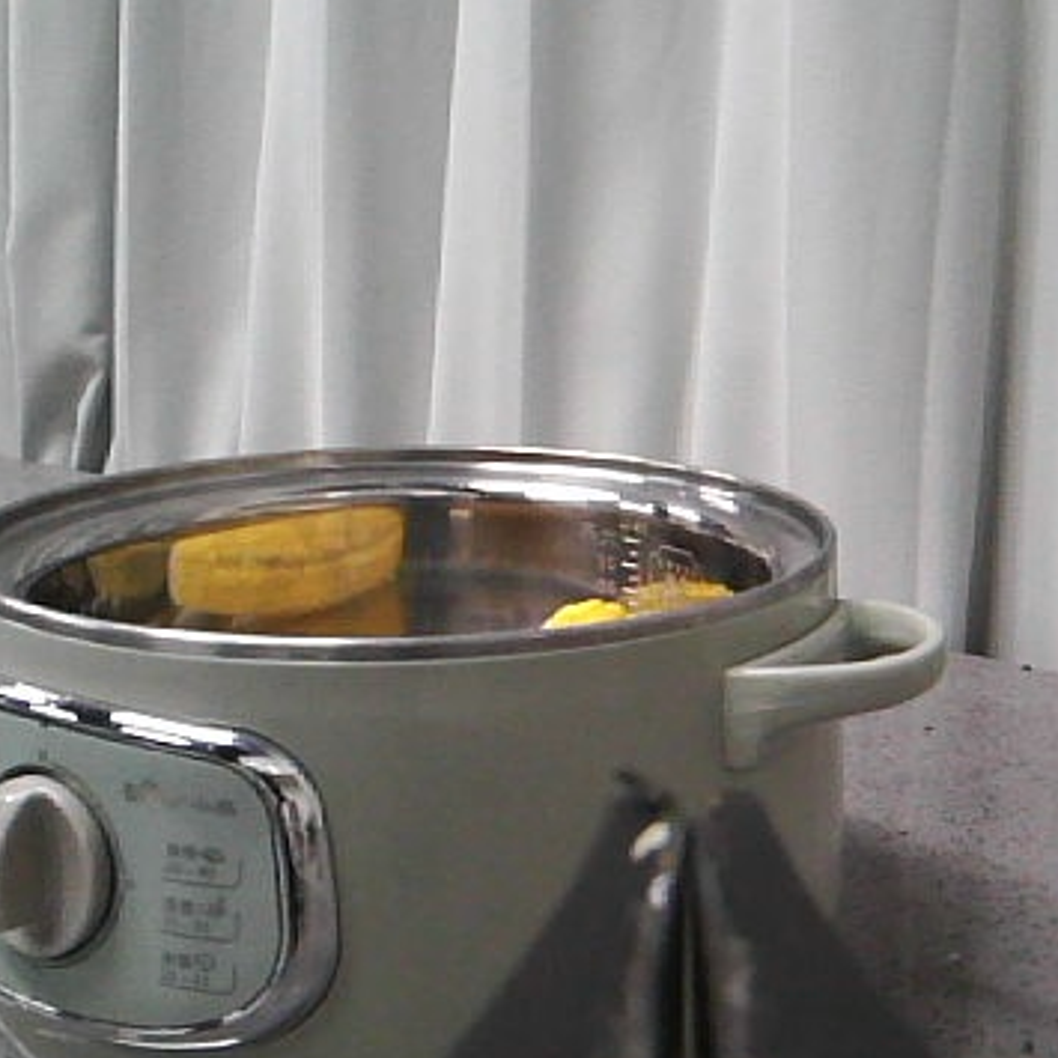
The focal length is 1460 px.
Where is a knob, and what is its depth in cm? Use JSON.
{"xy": [40, 847], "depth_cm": 30.2}
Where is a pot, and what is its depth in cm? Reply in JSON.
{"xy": [278, 743], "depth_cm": 29.2}
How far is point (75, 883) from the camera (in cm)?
29.8
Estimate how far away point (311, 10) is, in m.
0.933
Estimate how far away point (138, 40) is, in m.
1.021
